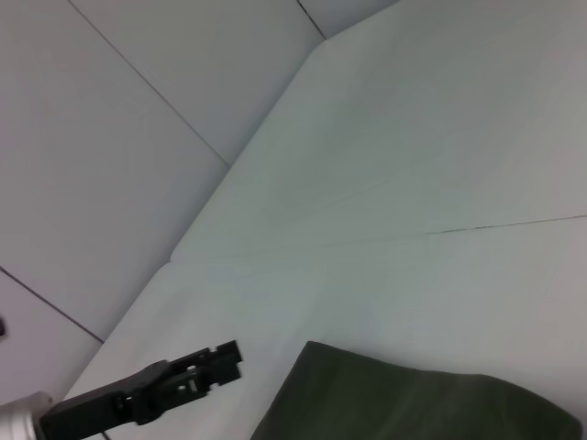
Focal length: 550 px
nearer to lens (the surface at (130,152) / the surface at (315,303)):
The surface at (315,303).
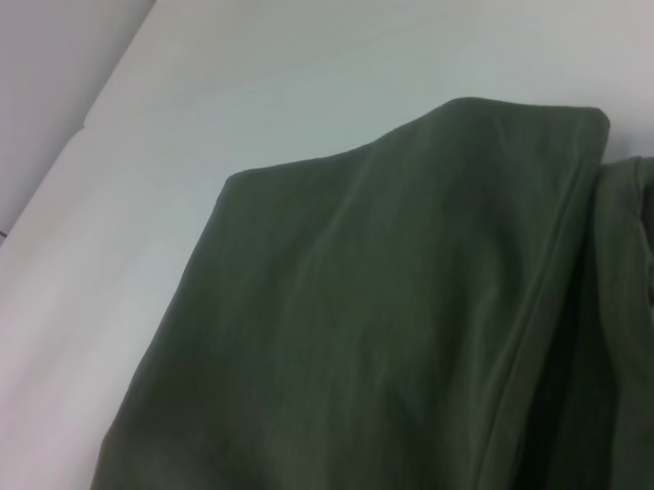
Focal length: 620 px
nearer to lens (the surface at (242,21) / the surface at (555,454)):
The surface at (555,454).
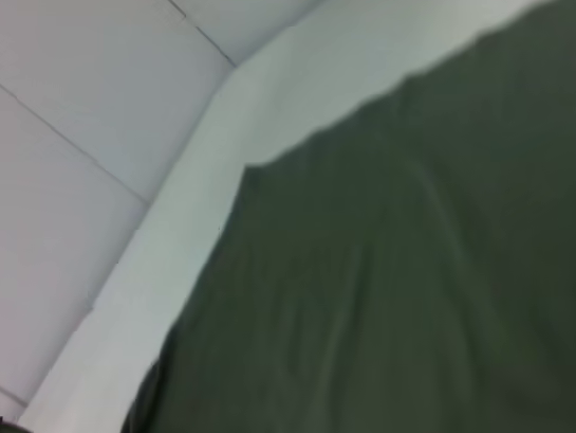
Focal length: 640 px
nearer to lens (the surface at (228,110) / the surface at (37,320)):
The surface at (37,320).
